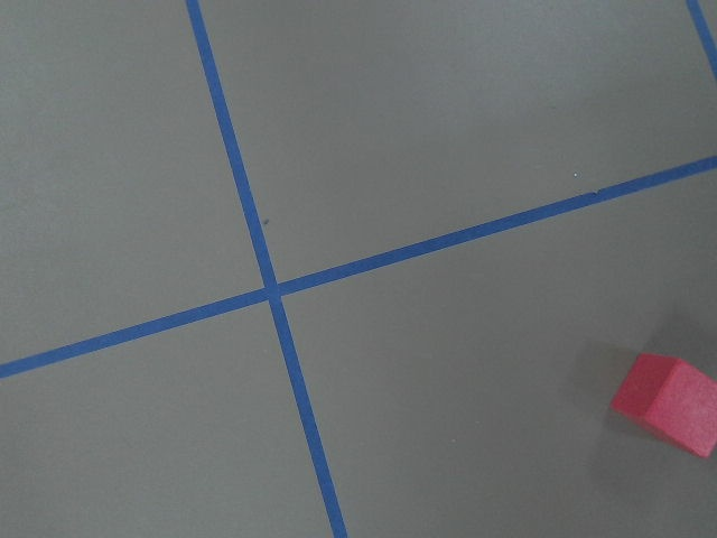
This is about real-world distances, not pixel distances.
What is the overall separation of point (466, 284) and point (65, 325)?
12.29 inches

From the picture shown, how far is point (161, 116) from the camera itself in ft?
1.370

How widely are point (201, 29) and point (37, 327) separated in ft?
0.887

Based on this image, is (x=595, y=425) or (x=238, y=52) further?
(x=238, y=52)

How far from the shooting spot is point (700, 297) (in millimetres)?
406

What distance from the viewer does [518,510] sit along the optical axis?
38.9cm

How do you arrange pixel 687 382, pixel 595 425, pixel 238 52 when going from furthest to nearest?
pixel 238 52 → pixel 595 425 → pixel 687 382

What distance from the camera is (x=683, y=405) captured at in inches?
13.81

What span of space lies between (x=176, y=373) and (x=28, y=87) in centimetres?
26.2

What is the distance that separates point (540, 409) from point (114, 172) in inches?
14.98

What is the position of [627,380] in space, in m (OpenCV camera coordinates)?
(0.204, 0.083, 0.393)

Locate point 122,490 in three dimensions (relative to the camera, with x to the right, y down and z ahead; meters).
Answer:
(-0.177, 0.164, 0.389)

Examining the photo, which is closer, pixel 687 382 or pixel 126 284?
pixel 687 382

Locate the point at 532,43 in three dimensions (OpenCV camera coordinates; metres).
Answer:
(0.143, -0.188, 0.427)

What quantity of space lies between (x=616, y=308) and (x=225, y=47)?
37.5cm

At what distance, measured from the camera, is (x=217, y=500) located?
0.389 m

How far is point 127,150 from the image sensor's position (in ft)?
1.360

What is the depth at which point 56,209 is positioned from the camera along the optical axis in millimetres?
409

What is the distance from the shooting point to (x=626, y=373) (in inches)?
15.75

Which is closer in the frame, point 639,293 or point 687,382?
point 687,382

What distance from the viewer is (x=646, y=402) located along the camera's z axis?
358mm

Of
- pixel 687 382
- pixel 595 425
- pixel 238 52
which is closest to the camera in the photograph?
pixel 687 382

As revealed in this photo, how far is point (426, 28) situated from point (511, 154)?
125mm
